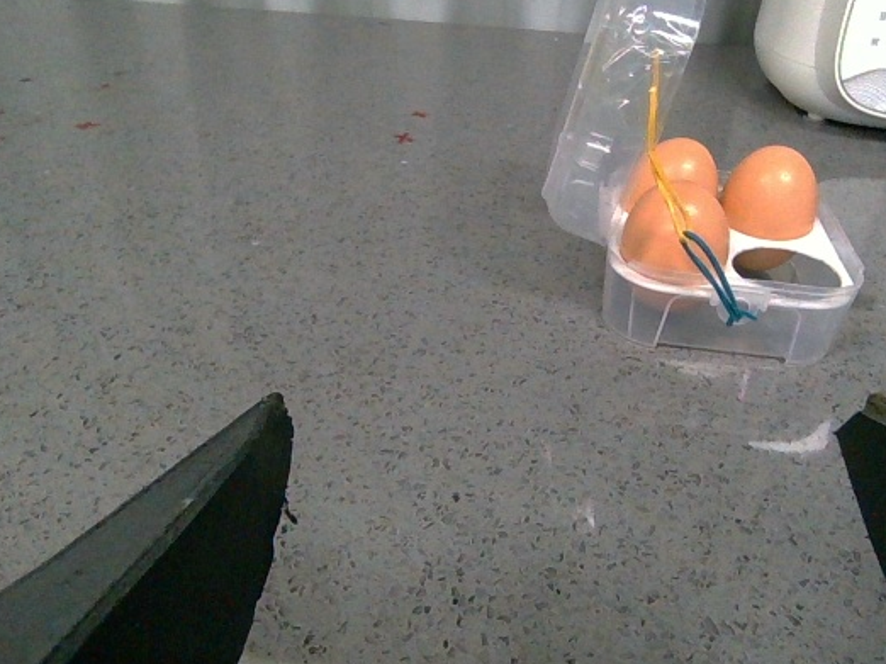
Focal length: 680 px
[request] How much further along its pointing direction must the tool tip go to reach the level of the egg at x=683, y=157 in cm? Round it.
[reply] 20
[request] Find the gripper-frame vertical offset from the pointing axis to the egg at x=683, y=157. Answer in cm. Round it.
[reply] down by 3
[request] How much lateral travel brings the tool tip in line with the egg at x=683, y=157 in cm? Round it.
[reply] right by 7
